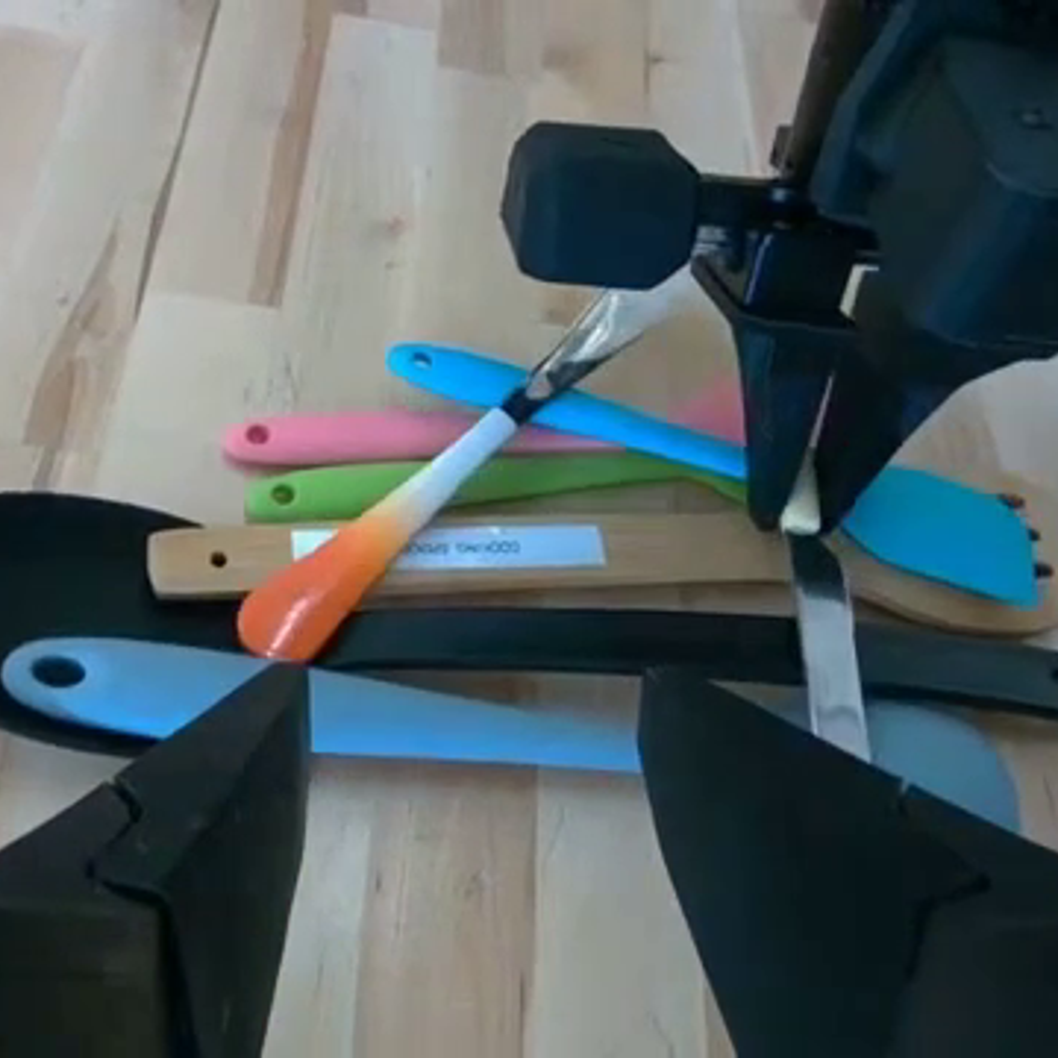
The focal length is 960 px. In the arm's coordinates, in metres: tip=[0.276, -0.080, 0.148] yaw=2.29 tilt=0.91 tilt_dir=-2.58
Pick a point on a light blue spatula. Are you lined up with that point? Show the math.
Light blue spatula: at (360, 715)
Spot straight below the gripper: (313, 923)
Gap right in the picture ~ 0.007 m
Gap up in the picture ~ 0.047 m
Picture right, in the arm's axes = (cos(yaw), sin(yaw)) = (cos(2.29), sin(2.29)) = (-0.659, 0.752)
Picture up, in the arm's axes = (-sin(yaw), cos(yaw)) = (-0.752, -0.659)
Move = gap right * picture right + gap up * picture up = 0.007 * (-0.659, 0.752) + 0.047 * (-0.752, -0.659) = (-0.040, -0.026) m
New position = tip + move = (0.276, -0.080) + (-0.040, -0.026) = (0.236, -0.106) m
Length of the move = sqrt((-0.040)**2 + (-0.026)**2) = 0.048 m
Lined up (within 0.02 m)? 0.048 >= 0.02, so no
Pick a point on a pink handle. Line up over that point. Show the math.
Pink handle: at (298, 442)
Spot straight below the gripper: (313, 923)
Gap right in the picture ~ -0.012 m
Gap up in the picture ~ 0.135 m
Picture right, in the arm's axes = (cos(yaw), sin(yaw)) = (cos(2.29), sin(2.29)) = (-0.659, 0.752)
Picture up, in the arm's axes = (-sin(yaw), cos(yaw)) = (-0.752, -0.659)
Move = gap right * picture right + gap up * picture up = -0.012 * (-0.659, 0.752) + 0.135 * (-0.752, -0.659) = (-0.094, -0.098) m
New position = tip + move = (0.276, -0.080) + (-0.094, -0.098) = (0.182, -0.178) m
Length of the move = sqrt((-0.094)**2 + (-0.098)**2) = 0.136 m
Lined up before moving (within 0.02 m)? 0.136 >= 0.02, so no
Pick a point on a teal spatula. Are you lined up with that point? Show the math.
Teal spatula: at (624, 412)
Spot straight below the gripper: (313, 923)
Gap right in the picture ~ 0.087 m
Gap up in the picture ~ 0.148 m
Picture right, in the arm's axes = (cos(yaw), sin(yaw)) = (cos(2.29), sin(2.29)) = (-0.659, 0.752)
Picture up, in the arm's axes = (-sin(yaw), cos(yaw)) = (-0.752, -0.659)
Move = gap right * picture right + gap up * picture up = 0.087 * (-0.659, 0.752) + 0.148 * (-0.752, -0.659) = (-0.169, -0.032) m
New position = tip + move = (0.276, -0.080) + (-0.169, -0.032) = (0.107, -0.112) m
Length of the move = sqrt((-0.169)**2 + (-0.032)**2) = 0.172 m
Lined up (within 0.02 m)? 0.172 >= 0.02, so no
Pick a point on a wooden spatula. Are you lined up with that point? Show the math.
Wooden spatula: at (624, 553)
Spot straight below the gripper: (313, 923)
Gap right in the picture ~ 0.085 m
Gap up in the picture ~ 0.102 m
Picture right, in the arm's axes = (cos(yaw), sin(yaw)) = (cos(2.29), sin(2.29)) = (-0.659, 0.752)
Picture up, in the arm's axes = (-sin(yaw), cos(yaw)) = (-0.752, -0.659)
Move = gap right * picture right + gap up * picture up = 0.085 * (-0.659, 0.752) + 0.102 * (-0.752, -0.659) = (-0.133, -0.003) m
New position = tip + move = (0.276, -0.080) + (-0.133, -0.003) = (0.143, -0.083) m
Length of the move = sqrt((-0.133)**2 + (-0.003)**2) = 0.133 m
Lined up (within 0.02 m)? 0.133 >= 0.02, so no
